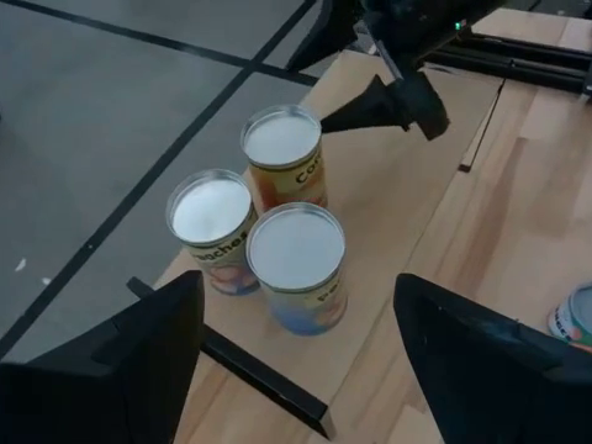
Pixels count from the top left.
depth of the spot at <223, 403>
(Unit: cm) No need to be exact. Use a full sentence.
From where the picture was taken, the spot at <223, 403> is about 45 centimetres away.

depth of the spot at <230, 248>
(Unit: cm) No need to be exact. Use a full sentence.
From where the picture was taken, the spot at <230, 248> is about 30 centimetres away.

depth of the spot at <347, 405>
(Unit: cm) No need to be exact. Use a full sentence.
From where the picture was taken, the spot at <347, 405> is about 44 centimetres away.

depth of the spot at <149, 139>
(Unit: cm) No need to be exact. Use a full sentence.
From where the picture was taken, the spot at <149, 139> is about 193 centimetres away.

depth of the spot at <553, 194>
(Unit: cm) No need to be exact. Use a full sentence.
From where the picture was taken, the spot at <553, 194> is about 55 centimetres away.

